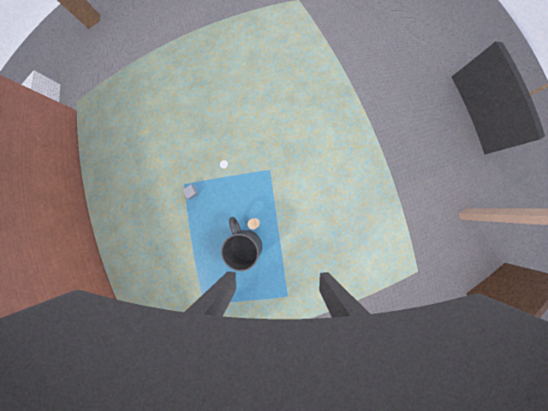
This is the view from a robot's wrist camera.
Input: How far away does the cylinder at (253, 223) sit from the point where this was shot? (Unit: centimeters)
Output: 51.0cm
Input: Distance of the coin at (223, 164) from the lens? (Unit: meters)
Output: 0.549m
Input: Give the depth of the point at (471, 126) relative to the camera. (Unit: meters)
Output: 1.343m
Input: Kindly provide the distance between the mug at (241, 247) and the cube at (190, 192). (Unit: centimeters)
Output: 17.9cm
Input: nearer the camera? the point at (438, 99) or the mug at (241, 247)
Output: the mug at (241, 247)
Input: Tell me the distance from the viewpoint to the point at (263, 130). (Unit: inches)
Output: 21.6in
